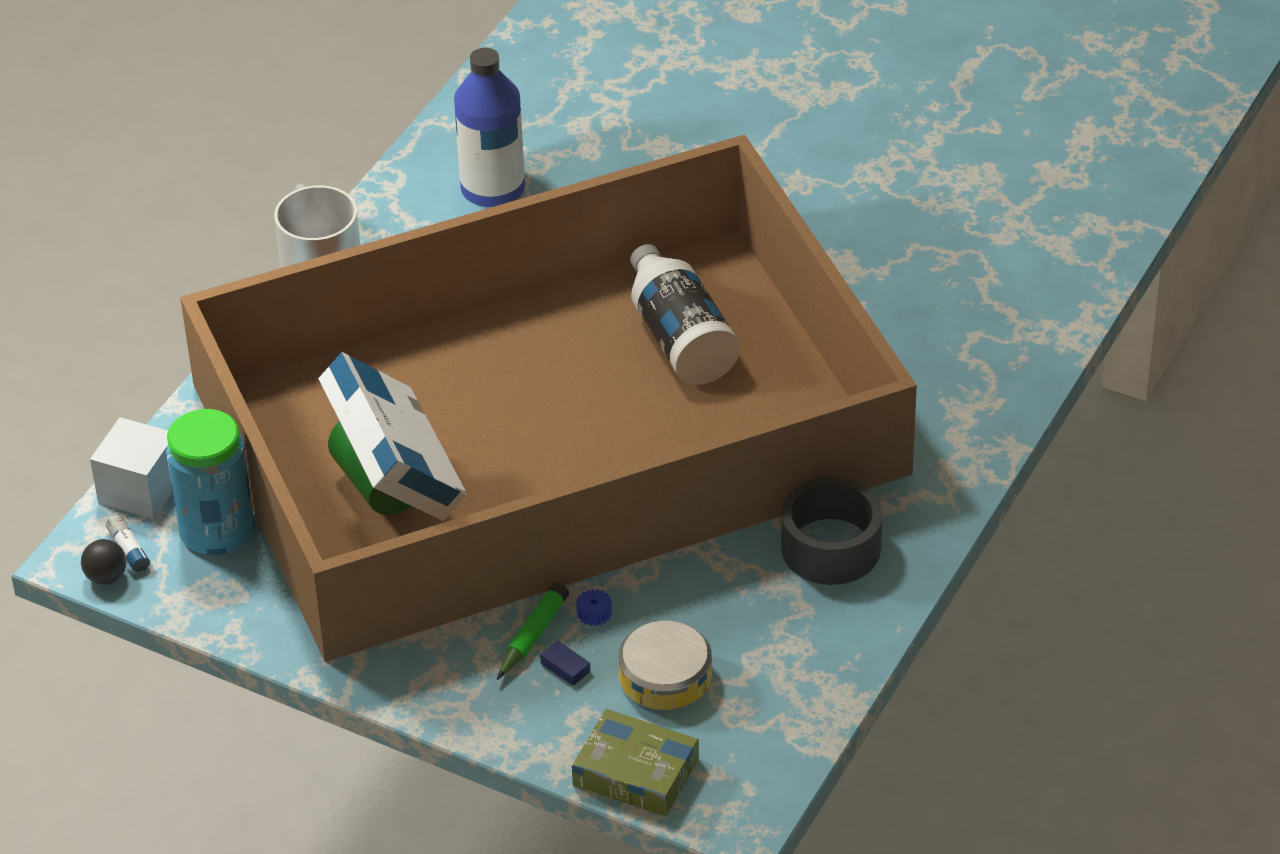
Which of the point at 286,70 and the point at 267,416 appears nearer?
the point at 267,416

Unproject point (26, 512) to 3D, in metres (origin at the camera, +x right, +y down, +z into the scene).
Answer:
(-0.750, 0.104, 4.356)

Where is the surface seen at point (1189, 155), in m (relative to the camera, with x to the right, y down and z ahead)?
(0.581, -0.287, 3.766)

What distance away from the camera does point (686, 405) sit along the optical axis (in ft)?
11.52

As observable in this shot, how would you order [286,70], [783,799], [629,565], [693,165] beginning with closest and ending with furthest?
[783,799]
[629,565]
[693,165]
[286,70]

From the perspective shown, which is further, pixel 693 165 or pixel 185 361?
pixel 185 361

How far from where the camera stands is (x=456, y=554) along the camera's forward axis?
325.8 centimetres

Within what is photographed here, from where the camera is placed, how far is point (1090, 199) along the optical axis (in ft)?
12.20

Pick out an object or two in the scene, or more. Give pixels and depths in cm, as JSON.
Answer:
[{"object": "gear", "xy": [594, 607], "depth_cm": 330.5}, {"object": "can", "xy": [665, 665], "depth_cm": 322.7}]

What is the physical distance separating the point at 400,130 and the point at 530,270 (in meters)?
1.29

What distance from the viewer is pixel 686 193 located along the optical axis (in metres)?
3.62

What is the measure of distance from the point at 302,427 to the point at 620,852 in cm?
73.2

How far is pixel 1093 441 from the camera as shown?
4405 mm

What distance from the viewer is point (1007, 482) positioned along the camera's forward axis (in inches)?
135.07

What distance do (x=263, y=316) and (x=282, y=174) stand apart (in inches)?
51.66

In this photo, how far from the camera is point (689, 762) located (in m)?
3.17

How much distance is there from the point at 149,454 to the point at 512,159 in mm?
543

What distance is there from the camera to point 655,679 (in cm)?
321.5
